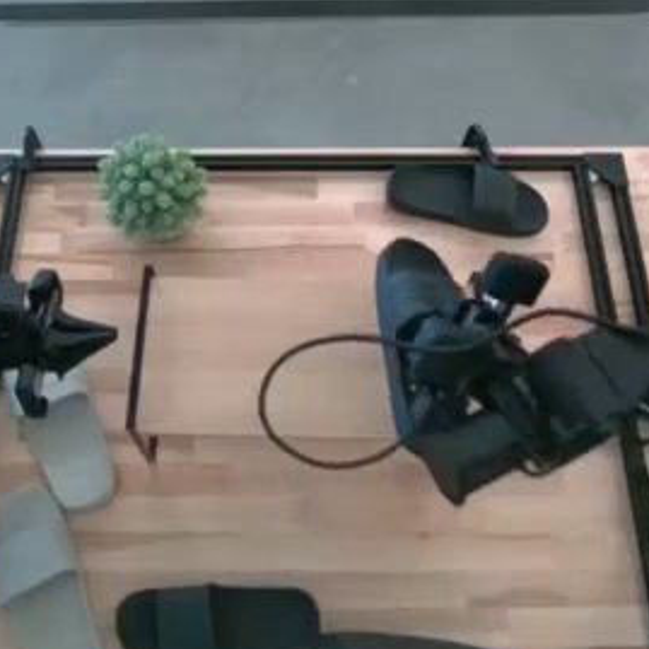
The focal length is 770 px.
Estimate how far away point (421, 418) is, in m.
0.728
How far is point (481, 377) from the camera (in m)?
0.669
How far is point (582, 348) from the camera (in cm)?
57.1
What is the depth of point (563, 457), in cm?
57.4
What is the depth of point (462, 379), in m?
0.671
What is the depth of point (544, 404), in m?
0.575
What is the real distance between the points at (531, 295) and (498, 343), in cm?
5.6
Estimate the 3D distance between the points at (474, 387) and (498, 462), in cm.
8.2
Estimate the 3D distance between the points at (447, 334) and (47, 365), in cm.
45.1
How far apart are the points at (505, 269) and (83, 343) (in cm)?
47.1
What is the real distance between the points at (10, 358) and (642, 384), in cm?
63.5
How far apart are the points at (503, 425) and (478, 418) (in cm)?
2.2
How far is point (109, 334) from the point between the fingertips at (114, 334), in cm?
0.9
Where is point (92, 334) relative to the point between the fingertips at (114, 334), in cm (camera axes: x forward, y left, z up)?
-1.1, 2.2, 0.1
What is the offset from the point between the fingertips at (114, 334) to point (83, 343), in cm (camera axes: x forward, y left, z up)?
-1.6, 3.2, -1.0
